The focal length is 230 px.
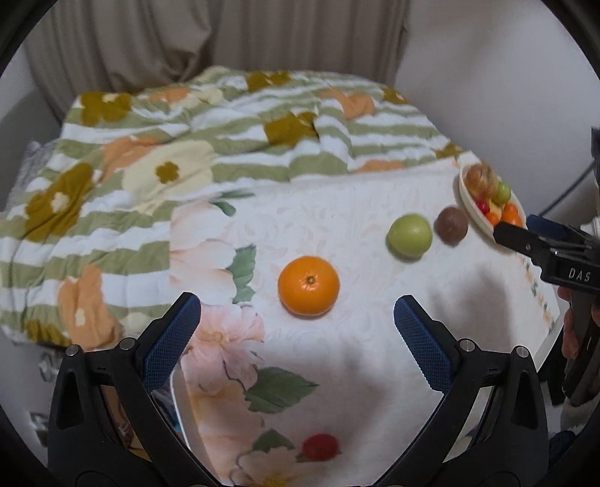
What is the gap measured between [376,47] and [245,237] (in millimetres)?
1511

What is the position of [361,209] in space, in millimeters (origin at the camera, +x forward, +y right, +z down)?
(311, 87, -28)

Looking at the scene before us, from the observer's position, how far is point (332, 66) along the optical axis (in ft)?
3.813

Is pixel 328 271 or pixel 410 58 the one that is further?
pixel 410 58

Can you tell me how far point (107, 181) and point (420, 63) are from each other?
1.524m

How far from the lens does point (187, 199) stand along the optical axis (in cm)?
52.1

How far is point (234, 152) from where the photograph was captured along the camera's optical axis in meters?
0.613

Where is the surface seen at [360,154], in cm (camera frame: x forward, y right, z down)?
(68.0, 19.4, -23.6)

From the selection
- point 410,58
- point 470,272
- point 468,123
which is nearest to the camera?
point 470,272

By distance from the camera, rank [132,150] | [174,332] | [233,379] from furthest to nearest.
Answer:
[132,150], [233,379], [174,332]

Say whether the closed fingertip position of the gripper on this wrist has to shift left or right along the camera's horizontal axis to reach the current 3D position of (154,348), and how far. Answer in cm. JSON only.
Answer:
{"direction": "left", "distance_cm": 5.1}

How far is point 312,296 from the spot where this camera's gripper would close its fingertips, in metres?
0.072

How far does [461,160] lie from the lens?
0.425 m

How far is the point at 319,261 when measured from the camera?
21.5cm

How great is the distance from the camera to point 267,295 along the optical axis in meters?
0.235

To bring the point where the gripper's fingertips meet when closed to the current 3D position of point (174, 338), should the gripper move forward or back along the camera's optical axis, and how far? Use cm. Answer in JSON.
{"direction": "back", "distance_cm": 5.3}

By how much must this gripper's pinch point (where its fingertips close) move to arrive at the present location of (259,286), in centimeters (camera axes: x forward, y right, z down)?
(10.9, -4.2, 2.6)

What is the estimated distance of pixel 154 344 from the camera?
0.064 meters

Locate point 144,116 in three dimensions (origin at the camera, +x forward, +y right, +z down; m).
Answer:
(0.616, -0.551, -0.405)

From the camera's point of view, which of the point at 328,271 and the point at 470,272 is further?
the point at 470,272

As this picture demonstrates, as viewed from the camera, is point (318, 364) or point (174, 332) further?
point (318, 364)

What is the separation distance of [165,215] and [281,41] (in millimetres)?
1127

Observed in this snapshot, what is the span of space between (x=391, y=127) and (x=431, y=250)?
0.691m

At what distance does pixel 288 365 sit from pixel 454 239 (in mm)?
271

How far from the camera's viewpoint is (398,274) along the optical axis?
0.260m

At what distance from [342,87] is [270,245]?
1.006 m

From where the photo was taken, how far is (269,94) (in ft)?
2.741
